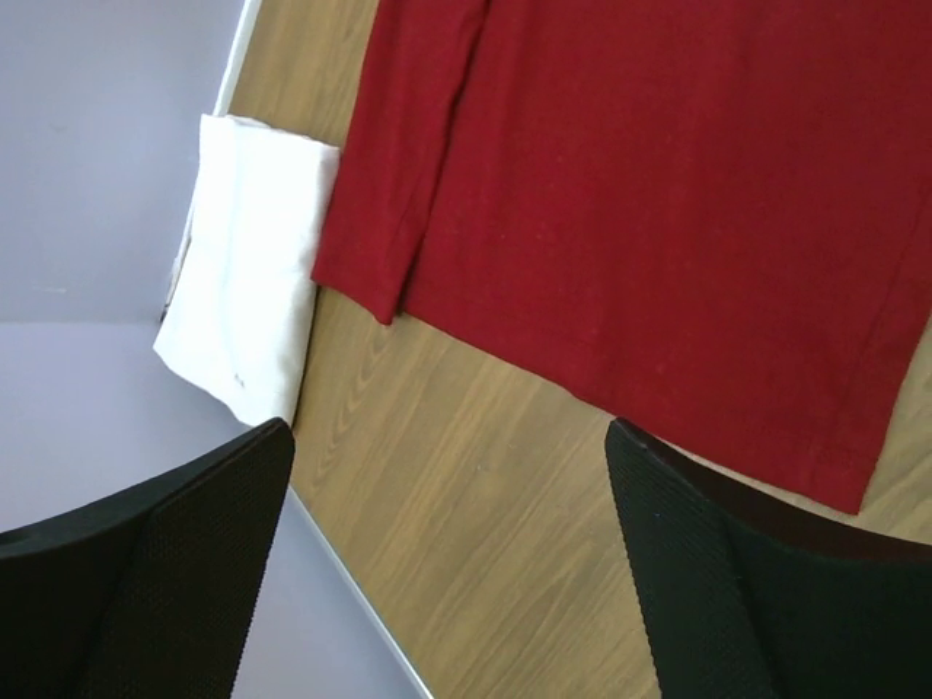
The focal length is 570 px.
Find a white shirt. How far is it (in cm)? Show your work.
Position in the image: (255, 262)
Edge pixels: (219, 401), (274, 128)
Apparent size = sqrt((274 - 219)^2 + (401 - 128)^2) = 278 px
Physical size: about 24.7 cm
Distance from the camera = focal length * physical size / apparent size = 570 * 24.7 / 278 = 50.6 cm
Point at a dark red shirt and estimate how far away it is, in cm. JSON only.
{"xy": [685, 190], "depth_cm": 28.9}
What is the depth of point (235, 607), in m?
0.113
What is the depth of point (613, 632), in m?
0.325
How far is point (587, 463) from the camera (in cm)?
33.1
